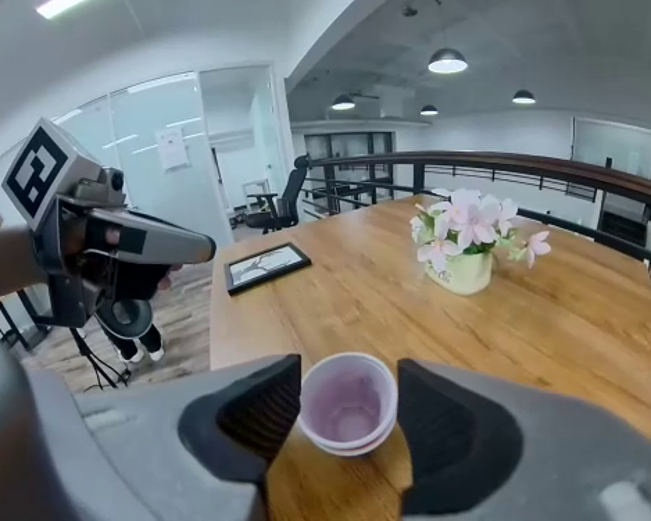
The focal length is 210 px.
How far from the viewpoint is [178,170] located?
2.229 metres

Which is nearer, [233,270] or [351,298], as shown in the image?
[351,298]

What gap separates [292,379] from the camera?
89 millimetres

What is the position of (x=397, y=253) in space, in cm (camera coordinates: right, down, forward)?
(18.0, -1.7, 50.5)

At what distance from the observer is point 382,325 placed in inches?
12.31

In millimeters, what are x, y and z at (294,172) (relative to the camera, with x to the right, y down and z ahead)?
(-388, -1076, 2470)

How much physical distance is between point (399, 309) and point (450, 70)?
3391 millimetres

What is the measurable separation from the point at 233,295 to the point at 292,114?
17.273 ft

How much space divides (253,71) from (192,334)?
313.4 centimetres

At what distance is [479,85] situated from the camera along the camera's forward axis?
329.3 centimetres

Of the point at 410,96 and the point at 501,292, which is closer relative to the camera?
the point at 501,292

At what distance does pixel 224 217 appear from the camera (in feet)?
8.850

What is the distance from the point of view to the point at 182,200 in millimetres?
2379

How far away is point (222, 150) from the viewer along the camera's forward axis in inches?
152.08

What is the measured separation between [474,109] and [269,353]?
6.476 metres

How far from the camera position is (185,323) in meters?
1.619

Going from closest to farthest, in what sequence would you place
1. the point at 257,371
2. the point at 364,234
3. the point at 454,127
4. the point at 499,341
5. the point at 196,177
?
the point at 257,371, the point at 499,341, the point at 364,234, the point at 196,177, the point at 454,127
